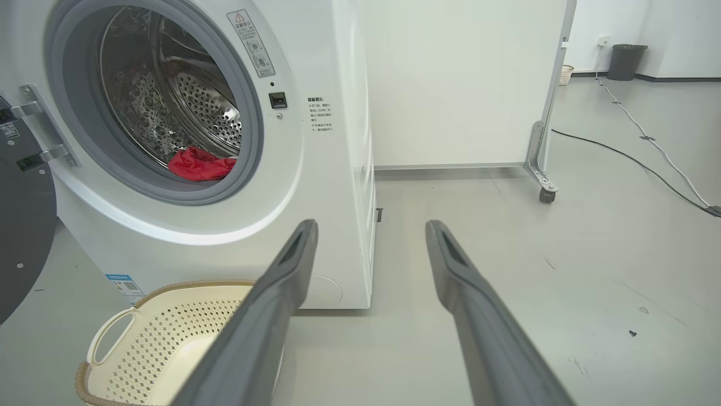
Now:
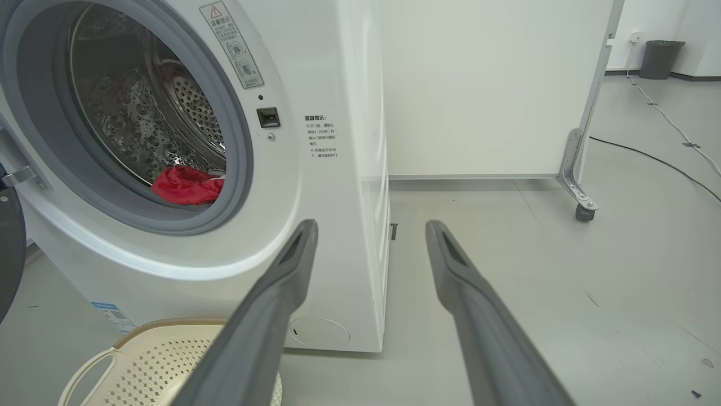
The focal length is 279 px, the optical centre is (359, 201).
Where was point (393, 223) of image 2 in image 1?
[379, 208]
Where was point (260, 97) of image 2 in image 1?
[272, 83]
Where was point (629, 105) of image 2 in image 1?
[595, 103]
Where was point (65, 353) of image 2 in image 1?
[75, 327]
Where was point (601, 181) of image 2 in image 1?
[564, 169]
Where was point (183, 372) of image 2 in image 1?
[193, 335]
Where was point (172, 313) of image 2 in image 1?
[183, 281]
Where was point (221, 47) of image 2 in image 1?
[242, 44]
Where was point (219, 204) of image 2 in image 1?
[231, 177]
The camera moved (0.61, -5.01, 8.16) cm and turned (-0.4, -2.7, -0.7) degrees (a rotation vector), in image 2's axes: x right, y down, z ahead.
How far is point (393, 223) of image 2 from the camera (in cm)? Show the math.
In image 1: (379, 208)
Lens distortion: small
Corrected for the turn = (379, 208) rotated by (0.4, 2.7, 0.7) degrees = (392, 206)
Disparity in y = 206 − 223 = -17 px
Pixels from centre = 206 − 201 = 5 px
Depth = (focal length × move down − pixels from centre × move ahead) ÷ disparity = (279 × (-5.01) − 5 × 8.16) ÷ (-17) = (-1397.79 − 40.8) ÷ (-17) = -1438.59 ÷ (-17) = 84.6 cm
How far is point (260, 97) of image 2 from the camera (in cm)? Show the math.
In image 1: (272, 83)
Lens distortion: small
Corrected for the turn = (272, 83) rotated by (0.4, 2.7, 0.7) degrees = (287, 81)
Disparity in x = 287 − 260 = 27 px
Pixels from centre = 287 − 359 = -72 px
Depth = (focal length × move right − pixels from centre × move ahead) ÷ disparity = (279 × 0.61 − (-72) × 8.16) ÷ 27 = (170.19 − (-587.52)) ÷ 27 = 757.71 ÷ 27 = 28.1 cm
